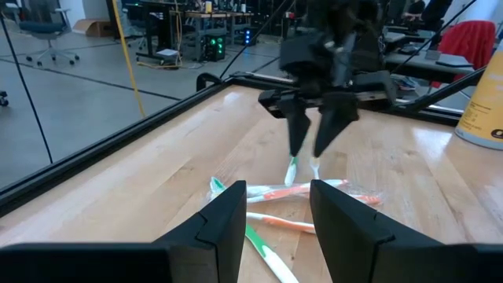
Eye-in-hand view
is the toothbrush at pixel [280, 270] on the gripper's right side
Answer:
Yes
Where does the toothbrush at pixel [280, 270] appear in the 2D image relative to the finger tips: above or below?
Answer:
Below
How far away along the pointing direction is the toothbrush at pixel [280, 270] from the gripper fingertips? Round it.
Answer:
0.09 m
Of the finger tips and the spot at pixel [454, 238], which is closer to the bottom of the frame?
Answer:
The spot at pixel [454, 238]
